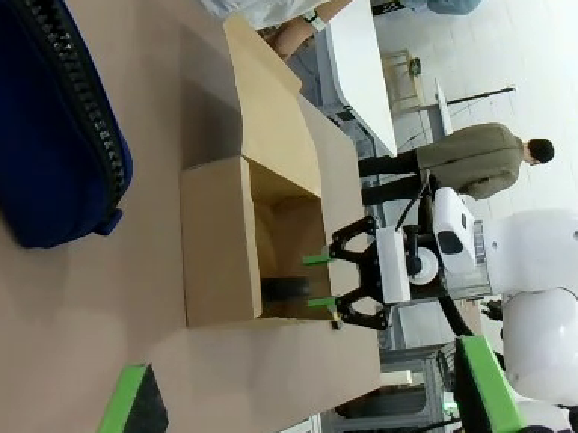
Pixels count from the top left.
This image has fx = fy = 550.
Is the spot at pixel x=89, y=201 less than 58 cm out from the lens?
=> Yes
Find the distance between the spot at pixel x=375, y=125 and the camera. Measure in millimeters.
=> 1576 mm
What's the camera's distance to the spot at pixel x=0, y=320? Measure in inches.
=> 14.4 in
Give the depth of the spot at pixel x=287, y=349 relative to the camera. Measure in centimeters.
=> 80.7 cm
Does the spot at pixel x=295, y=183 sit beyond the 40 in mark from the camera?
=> No
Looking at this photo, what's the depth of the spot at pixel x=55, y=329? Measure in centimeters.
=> 41.5 cm
